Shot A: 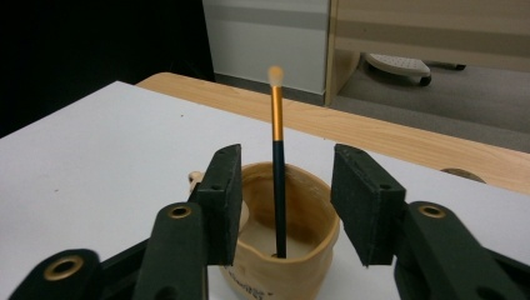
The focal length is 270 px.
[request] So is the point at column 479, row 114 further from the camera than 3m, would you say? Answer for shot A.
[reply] no
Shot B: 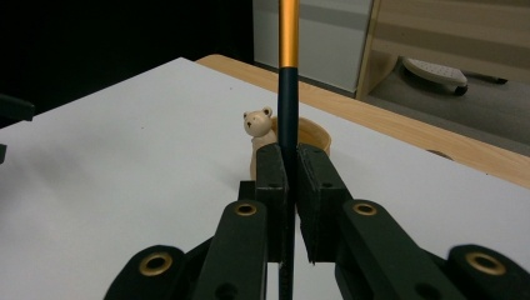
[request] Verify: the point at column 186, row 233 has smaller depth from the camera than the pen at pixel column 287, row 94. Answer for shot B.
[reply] no
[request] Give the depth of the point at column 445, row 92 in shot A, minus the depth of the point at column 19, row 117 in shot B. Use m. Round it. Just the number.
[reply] 1.2
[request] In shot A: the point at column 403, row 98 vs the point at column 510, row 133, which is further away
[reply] point at column 403, row 98
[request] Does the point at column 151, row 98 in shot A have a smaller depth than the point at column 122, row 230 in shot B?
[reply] no
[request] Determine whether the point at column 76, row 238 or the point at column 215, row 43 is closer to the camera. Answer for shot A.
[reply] point at column 76, row 238
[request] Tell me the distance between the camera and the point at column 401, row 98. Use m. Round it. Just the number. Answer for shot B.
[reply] 1.6
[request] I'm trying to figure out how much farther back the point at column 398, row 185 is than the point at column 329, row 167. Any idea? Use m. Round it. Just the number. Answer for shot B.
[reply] 0.2
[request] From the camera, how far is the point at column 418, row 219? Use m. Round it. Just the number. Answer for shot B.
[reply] 0.3
